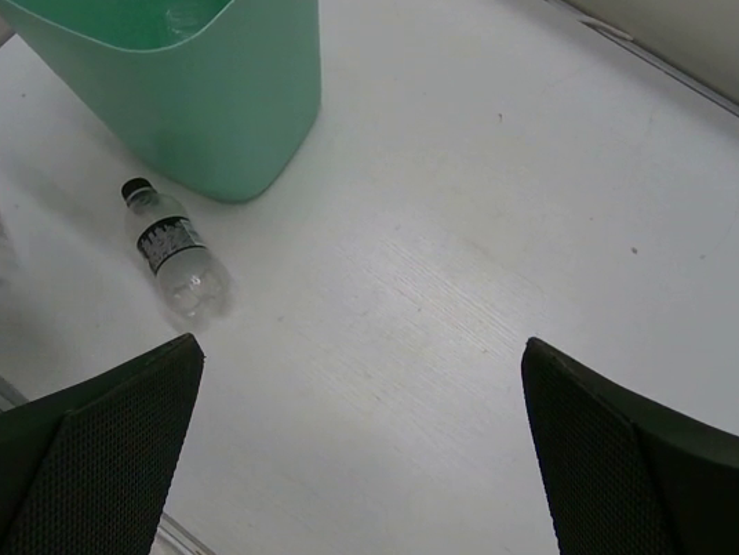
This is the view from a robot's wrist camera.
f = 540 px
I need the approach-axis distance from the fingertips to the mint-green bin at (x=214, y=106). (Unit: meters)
About 0.270m.
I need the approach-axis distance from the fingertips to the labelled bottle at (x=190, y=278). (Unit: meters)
About 0.230m.
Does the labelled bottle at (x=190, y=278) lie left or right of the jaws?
Left!
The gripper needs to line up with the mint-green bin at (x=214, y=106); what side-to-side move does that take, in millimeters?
From here, 119mm to the left.
